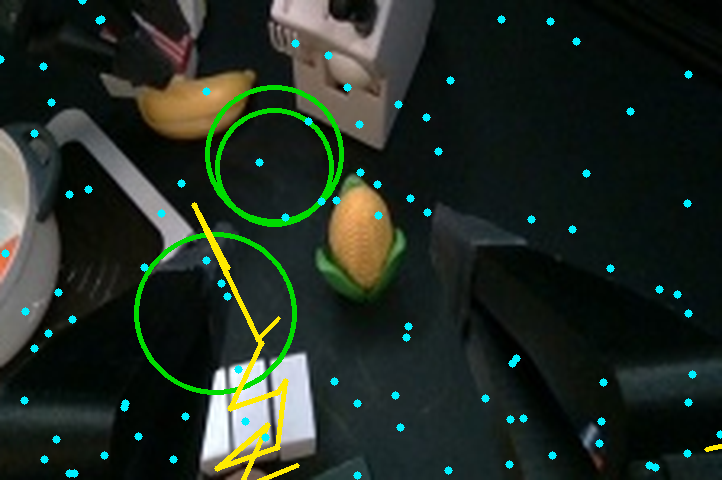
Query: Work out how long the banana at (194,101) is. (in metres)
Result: roughly 0.083m
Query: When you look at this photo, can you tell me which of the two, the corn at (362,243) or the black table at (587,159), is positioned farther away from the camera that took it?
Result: the black table
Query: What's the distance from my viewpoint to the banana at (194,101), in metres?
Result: roughly 0.389m
